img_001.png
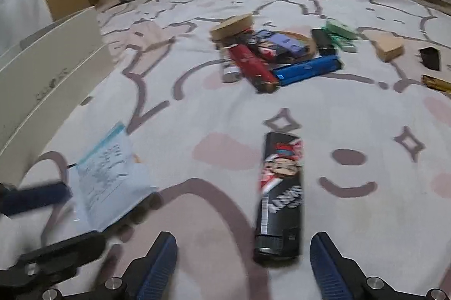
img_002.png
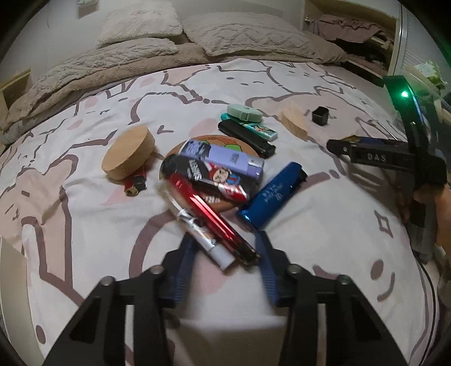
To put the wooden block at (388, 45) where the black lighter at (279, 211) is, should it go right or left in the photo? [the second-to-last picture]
left
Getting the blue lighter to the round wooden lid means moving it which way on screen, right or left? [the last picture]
left
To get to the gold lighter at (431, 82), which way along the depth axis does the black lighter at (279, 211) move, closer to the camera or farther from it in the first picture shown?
farther
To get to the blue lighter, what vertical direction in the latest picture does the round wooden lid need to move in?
down
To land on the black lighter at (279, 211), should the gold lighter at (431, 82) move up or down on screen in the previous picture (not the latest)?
down
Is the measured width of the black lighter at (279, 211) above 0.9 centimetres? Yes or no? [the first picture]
Yes.
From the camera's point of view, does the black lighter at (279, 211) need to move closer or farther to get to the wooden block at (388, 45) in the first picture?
farther
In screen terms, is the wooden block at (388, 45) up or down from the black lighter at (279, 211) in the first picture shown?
up
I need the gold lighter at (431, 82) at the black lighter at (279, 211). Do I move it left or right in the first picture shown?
left
